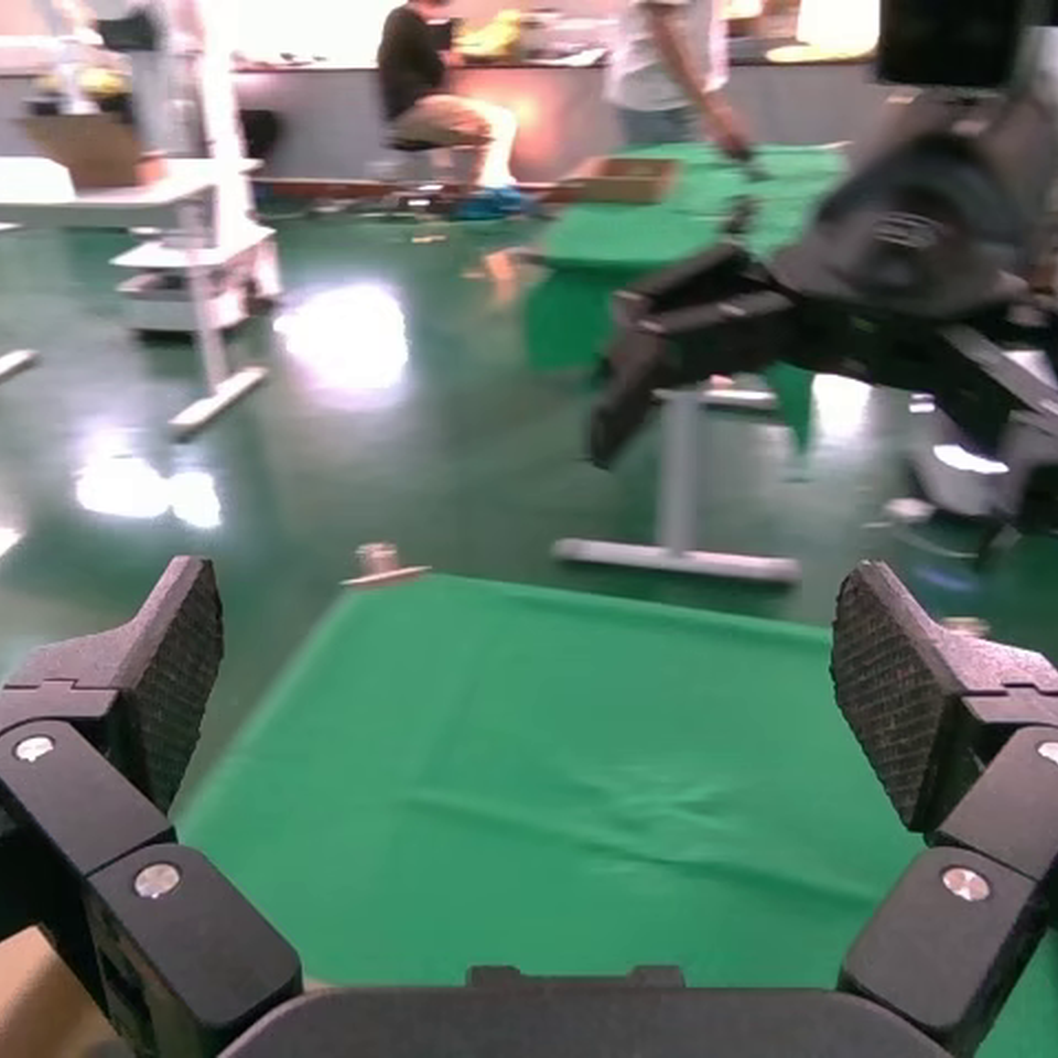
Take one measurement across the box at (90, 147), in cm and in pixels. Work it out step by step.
Real size ≈ 19.8 cm
Opposite edges: (90, 116), (92, 188)
Size in pixels = √((92 - 90)² + (188 - 116)²) = 72 px
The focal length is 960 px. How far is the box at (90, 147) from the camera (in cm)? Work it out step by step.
Distance from the camera = focal length × real size / size in pixels = 960 × 19.8 / 72 = 264.0 cm
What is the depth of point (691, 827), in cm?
66.6
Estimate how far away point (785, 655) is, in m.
0.817
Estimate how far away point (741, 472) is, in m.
2.545
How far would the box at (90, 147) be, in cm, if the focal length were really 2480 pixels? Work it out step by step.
Distance from the camera = focal length × real size / size in pixels = 2480 × 19.8 / 72 = 682.0 cm
